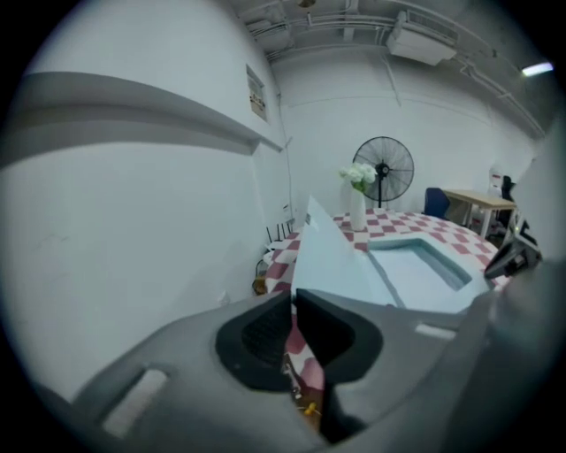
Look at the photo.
The estimated depth of point x=380, y=215 from the camera is 0.73 m.
The estimated depth of point x=217, y=211 from the camera is 0.77 m.
The estimated depth of point x=265, y=196 from the camera is 1.30 m.
